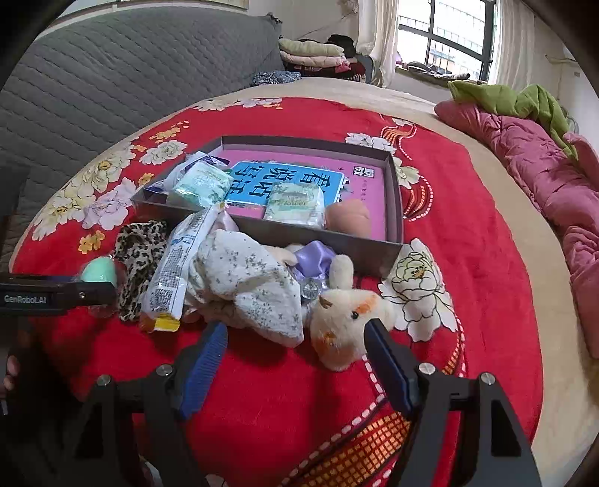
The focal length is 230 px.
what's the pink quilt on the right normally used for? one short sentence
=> It's normally used to keep someone warm in bed.
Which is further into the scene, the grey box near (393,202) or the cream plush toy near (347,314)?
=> grey box
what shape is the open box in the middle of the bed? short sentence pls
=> The open box is rectangular.
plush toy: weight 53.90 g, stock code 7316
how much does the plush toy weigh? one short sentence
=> The plush toy weighs 53.90 g.
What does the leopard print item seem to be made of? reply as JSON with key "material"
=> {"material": "fabric"}
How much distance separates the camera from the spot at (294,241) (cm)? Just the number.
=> 18.8
